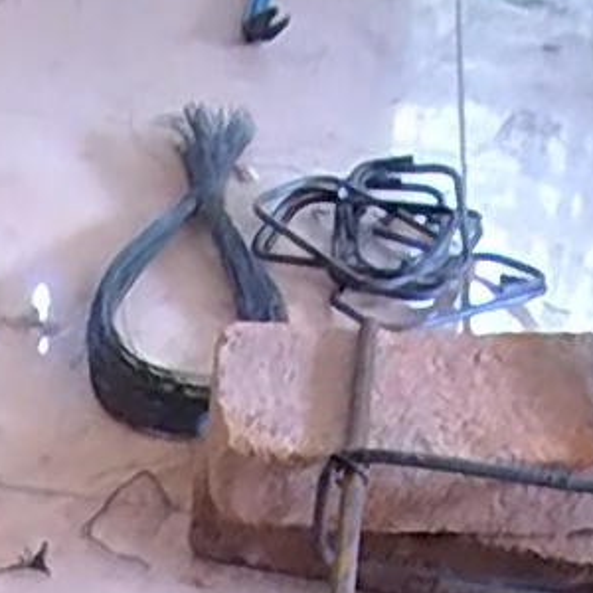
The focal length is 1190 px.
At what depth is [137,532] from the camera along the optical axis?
58.3 cm

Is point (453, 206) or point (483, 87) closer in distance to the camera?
point (453, 206)

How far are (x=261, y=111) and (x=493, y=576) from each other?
0.589 meters

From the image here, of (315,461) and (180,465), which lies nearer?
(315,461)

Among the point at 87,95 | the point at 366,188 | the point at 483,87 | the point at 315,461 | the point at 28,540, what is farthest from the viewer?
the point at 483,87

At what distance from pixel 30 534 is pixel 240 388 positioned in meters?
0.134

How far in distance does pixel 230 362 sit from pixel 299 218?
0.326 metres

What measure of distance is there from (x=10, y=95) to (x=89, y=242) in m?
0.273

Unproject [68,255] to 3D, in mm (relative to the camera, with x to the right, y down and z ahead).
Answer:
(-153, -27, 808)

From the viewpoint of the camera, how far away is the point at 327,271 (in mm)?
789

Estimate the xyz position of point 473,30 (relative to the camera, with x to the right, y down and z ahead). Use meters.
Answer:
(0.180, -0.269, 1.233)

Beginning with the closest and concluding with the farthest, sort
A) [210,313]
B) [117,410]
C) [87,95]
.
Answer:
1. [117,410]
2. [210,313]
3. [87,95]

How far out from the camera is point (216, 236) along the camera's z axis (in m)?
0.826

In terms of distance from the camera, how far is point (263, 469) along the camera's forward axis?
1.663ft

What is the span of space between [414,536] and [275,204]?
34.7 cm

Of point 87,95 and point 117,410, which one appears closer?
point 117,410

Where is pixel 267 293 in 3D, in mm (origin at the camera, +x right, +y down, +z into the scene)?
(-18, -2, 770)

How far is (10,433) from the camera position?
0.644m

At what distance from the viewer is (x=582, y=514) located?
0.532 m

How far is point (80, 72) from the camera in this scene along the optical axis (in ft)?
3.572

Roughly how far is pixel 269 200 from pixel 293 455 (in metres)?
0.359

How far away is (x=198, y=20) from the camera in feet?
3.930

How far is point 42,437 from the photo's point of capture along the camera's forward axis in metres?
0.641
